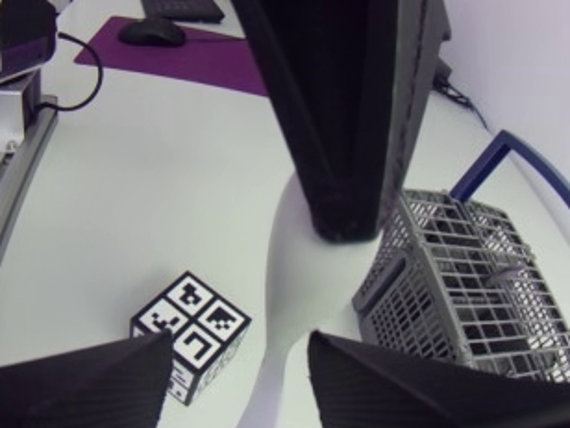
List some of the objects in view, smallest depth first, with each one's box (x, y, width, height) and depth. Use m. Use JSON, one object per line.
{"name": "black and white cube", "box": [131, 272, 119, 134], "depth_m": 0.277}
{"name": "black computer mouse", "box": [118, 17, 69, 29], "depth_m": 0.672}
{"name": "purple mouse pad", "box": [74, 17, 192, 79], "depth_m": 0.710}

